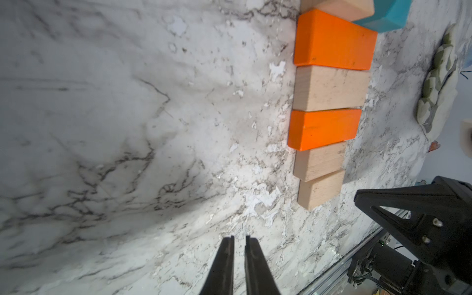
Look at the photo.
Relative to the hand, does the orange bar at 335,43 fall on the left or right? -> right
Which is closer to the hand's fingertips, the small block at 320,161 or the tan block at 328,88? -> small block
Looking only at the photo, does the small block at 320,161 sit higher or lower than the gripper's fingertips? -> higher
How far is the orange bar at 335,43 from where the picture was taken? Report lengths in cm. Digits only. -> 12.0
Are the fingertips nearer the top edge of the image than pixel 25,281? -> yes
